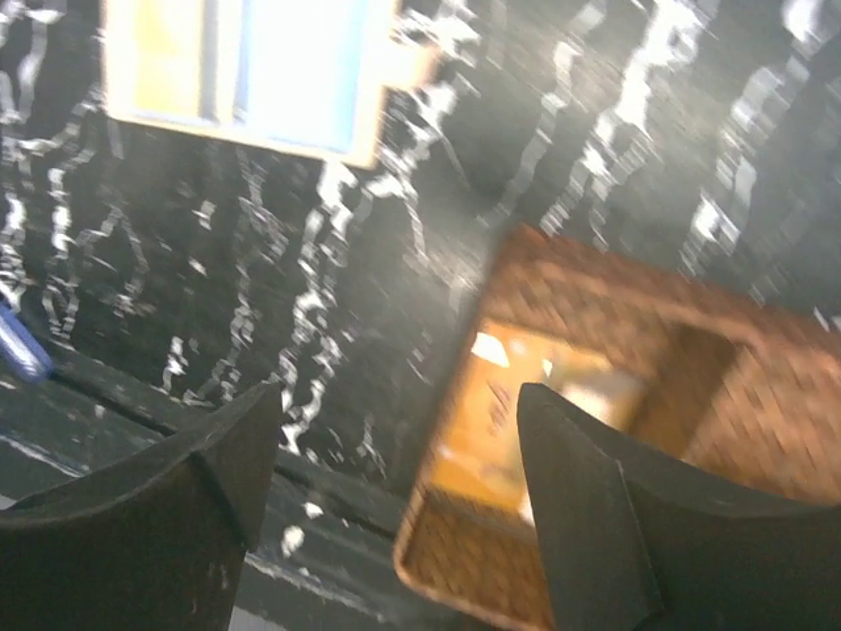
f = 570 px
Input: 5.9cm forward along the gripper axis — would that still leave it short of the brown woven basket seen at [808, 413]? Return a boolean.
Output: True
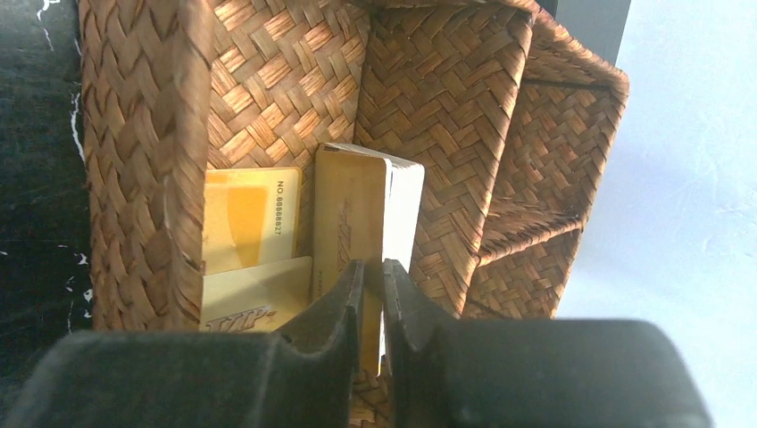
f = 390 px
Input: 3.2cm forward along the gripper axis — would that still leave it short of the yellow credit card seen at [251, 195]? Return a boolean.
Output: False
